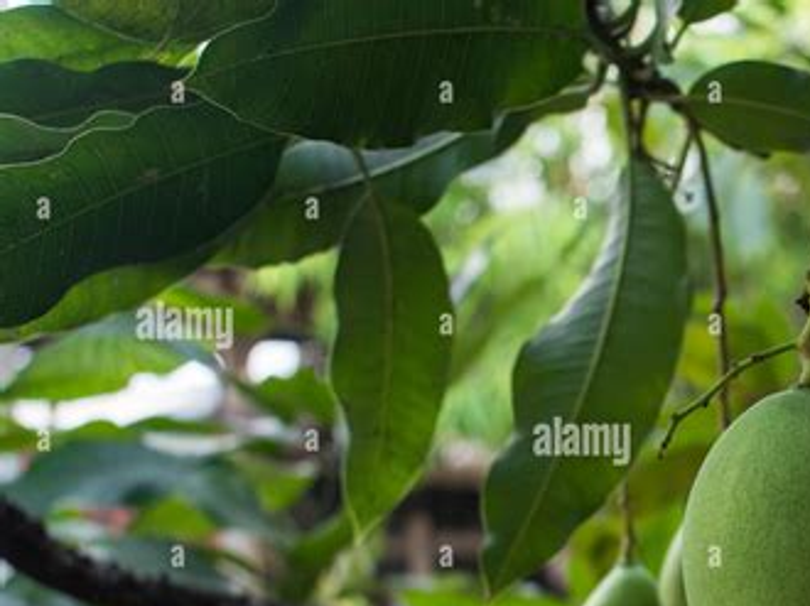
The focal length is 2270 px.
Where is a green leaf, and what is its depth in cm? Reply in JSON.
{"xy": [592, 383], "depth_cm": 84.0}
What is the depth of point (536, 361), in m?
0.844
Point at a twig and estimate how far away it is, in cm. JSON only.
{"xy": [717, 273], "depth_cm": 81.8}
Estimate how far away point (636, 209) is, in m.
0.852
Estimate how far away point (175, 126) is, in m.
0.755
